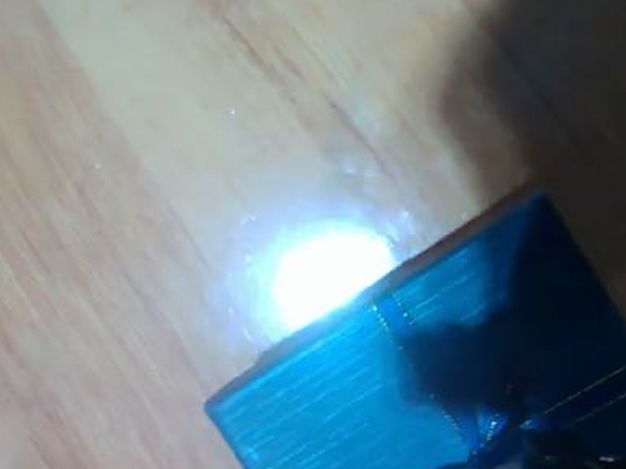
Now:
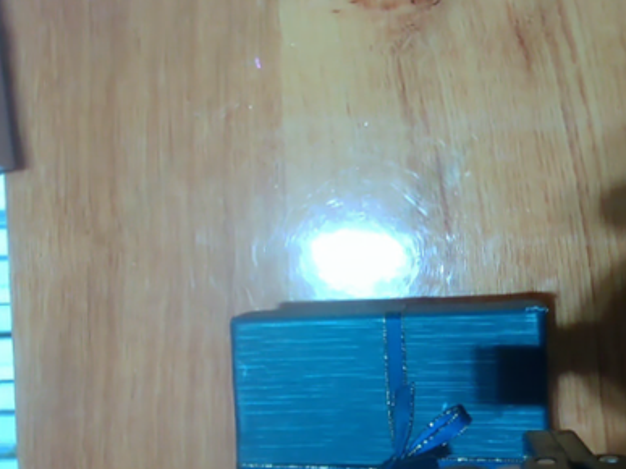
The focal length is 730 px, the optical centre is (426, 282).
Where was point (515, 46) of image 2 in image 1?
out of view
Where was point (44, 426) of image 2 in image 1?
out of view
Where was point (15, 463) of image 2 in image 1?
out of view
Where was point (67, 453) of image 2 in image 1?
out of view
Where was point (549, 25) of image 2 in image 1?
out of view
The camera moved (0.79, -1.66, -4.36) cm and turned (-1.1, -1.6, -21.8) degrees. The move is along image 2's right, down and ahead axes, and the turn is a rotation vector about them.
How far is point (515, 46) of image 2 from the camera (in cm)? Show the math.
In image 1: out of view, so can't triangulate
Depth by eye ≈ 40.9 cm
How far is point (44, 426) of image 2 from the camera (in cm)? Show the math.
In image 1: out of view, so can't triangulate
Depth by eye ≈ 43.5 cm
